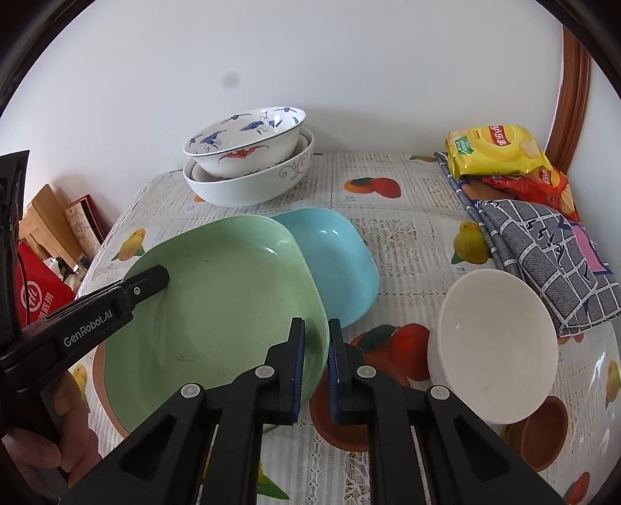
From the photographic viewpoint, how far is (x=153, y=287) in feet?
0.475

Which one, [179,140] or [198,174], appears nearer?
[198,174]

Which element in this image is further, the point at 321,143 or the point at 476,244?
the point at 321,143

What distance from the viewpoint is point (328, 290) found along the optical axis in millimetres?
226

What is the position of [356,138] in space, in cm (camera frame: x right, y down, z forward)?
(7.6, -23.5, 39.7)

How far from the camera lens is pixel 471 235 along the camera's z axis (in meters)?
0.252

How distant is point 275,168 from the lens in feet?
0.833

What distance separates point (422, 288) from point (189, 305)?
0.691 feet

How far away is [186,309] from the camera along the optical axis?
157mm

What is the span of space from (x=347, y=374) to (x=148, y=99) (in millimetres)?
565

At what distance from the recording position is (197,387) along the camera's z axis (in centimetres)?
6.6

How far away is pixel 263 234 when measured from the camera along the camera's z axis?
167 mm

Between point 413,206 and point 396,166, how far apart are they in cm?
11.6

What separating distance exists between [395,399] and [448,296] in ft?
0.368

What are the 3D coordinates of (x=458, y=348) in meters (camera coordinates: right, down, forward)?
(0.127, 0.074, 0.175)

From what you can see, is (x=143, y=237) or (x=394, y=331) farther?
(x=143, y=237)

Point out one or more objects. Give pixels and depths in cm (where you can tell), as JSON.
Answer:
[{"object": "glossy tablecloth", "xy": [600, 363]}, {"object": "white bowl", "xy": [493, 352], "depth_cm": 17.0}]

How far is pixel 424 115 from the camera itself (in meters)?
0.346
